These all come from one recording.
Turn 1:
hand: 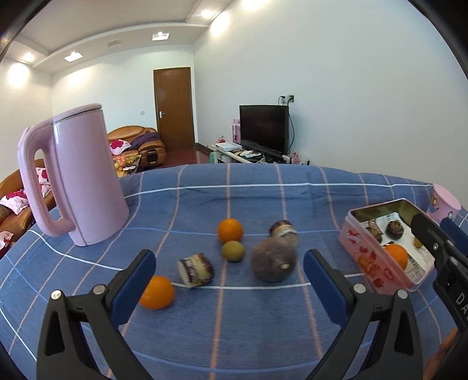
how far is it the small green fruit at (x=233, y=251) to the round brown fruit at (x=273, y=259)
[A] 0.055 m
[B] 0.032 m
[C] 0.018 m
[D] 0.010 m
[A]

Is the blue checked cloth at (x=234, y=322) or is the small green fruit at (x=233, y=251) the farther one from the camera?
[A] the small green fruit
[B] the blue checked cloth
[A]

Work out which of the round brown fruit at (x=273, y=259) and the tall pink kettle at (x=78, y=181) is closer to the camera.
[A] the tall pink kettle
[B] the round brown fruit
[B]

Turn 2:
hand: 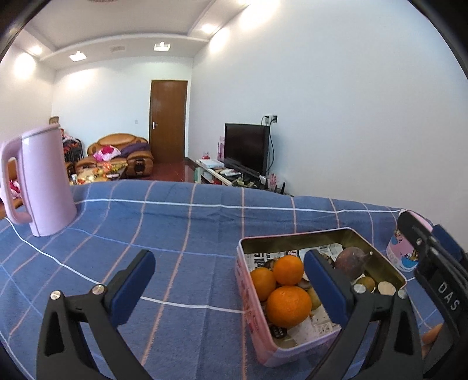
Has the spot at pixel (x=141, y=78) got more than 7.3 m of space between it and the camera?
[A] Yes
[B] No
[B]

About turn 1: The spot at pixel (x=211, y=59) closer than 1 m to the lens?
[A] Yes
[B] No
[B]

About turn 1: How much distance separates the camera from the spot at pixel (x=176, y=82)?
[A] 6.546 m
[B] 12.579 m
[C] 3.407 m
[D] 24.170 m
[C]

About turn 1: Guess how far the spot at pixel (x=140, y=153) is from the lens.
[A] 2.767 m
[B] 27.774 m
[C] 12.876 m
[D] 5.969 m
[A]

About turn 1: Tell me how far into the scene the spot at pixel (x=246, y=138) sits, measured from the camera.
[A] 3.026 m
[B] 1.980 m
[B]

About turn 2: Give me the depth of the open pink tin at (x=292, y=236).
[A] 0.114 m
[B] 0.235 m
[B]

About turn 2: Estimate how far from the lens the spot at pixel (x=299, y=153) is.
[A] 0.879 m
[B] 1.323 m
[B]

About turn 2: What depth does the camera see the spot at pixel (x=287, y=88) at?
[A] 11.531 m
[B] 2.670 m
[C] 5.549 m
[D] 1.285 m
[D]

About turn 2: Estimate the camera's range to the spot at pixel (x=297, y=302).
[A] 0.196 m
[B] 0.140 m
[B]

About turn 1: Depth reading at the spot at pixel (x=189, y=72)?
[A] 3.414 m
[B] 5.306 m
[A]

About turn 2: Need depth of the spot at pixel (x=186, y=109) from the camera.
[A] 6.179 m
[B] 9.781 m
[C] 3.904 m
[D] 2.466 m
[C]

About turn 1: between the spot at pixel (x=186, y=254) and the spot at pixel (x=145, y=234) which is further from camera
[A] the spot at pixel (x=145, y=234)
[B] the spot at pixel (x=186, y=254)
[A]

